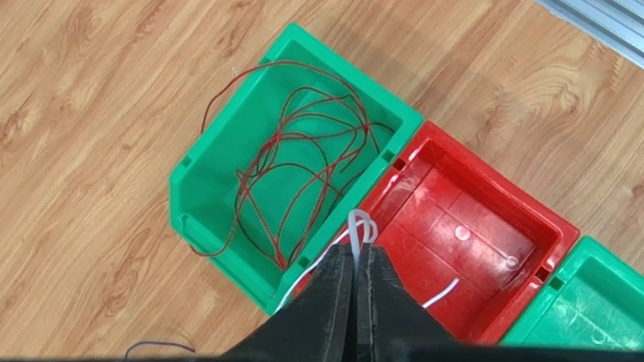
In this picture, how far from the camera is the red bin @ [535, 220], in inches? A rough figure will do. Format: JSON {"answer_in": 13}
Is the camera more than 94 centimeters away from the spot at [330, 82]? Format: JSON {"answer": false}
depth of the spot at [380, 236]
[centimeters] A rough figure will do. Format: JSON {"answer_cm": 43}
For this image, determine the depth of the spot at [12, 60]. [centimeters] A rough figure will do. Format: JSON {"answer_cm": 55}
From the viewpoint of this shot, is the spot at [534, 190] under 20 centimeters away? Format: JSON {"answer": false}
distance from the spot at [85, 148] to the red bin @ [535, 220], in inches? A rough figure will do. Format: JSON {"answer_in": 15}
